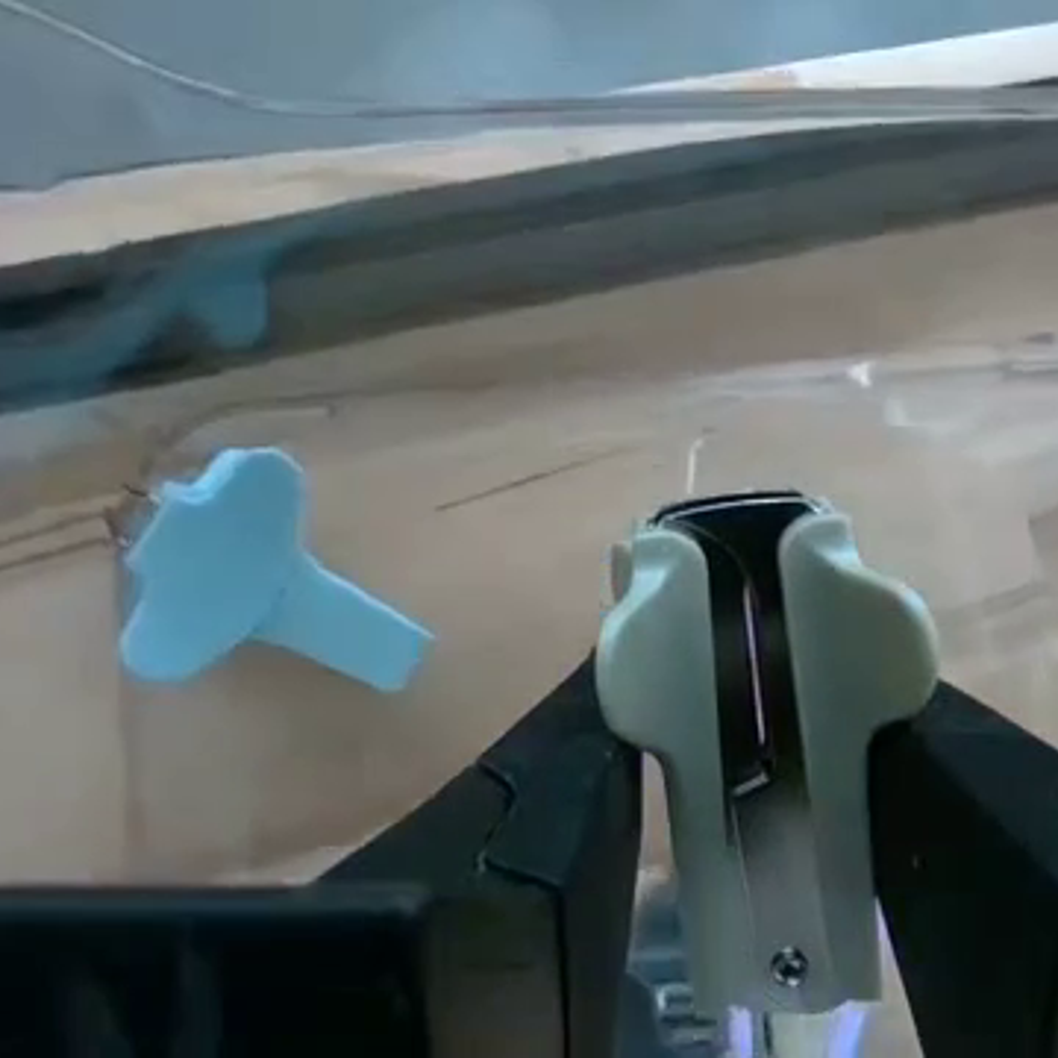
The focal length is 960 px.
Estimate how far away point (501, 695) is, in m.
0.186
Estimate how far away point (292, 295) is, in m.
0.187
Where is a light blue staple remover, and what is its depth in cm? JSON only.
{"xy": [248, 574], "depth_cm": 14.1}
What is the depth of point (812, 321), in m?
0.209
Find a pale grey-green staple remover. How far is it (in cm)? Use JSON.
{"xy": [750, 674], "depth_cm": 9.0}
